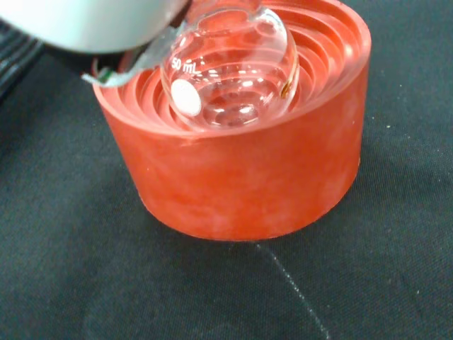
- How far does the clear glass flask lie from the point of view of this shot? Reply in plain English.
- It's roughly 14.1cm from the lens.
